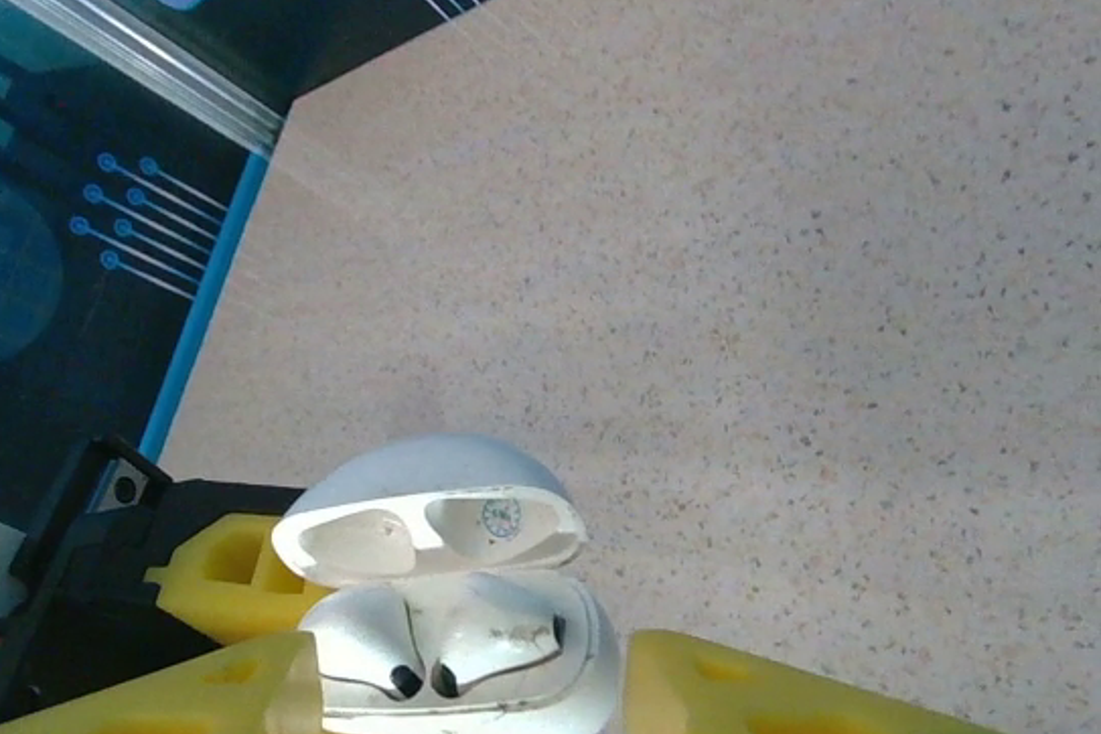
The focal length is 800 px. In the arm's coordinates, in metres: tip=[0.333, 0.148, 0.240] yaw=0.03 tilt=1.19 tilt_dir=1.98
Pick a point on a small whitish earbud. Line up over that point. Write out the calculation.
Small whitish earbud: at (359, 625)
Spot straight below the gripper: (546, 688)
Offset right in the image ≈ -0.021 m
Offset up in the image ≈ 0.009 m
Image right, in the arm's axes = (cos(yaw), sin(yaw)) = (cos(0.03), sin(0.03)) = (1.000, 0.030)
Image up, in the arm's axes = (-sin(yaw), cos(yaw)) = (-0.030, 1.000)
Move = offset right × image right + offset up × image up = -0.021 × (1.000, 0.030) + 0.009 × (-0.030, 1.000) = (-0.021, 0.008) m
Goal = tip + move = (0.333, 0.148) + (-0.021, 0.008) = (0.312, 0.156) m
Length of the move = √((-0.021)² + 0.008²) = 0.022 m
Lined up already (within 0.02 m)? 0.022 ≥ 0.02, so no
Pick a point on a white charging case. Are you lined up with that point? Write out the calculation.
White charging case: at (453, 524)
Spot straight below the gripper: (546, 688)
Offset right in the image ≈ -0.010 m
Offset up in the image ≈ 0.023 m
Image right, in the arm's axes = (cos(yaw), sin(yaw)) = (cos(0.03), sin(0.03)) = (1.000, 0.030)
Image up, in the arm's axes = (-sin(yaw), cos(yaw)) = (-0.030, 1.000)
Move = offset right × image right + offset up × image up = -0.010 × (1.000, 0.030) + 0.023 × (-0.030, 1.000) = (-0.011, 0.023) m
Goal = tip + move = (0.333, 0.148) + (-0.011, 0.023) = (0.322, 0.171) m
Length of the move = √((-0.011)² + 0.023²) = 0.025 m
Lined up (within 0.02 m)? 0.025 ≥ 0.02, so no
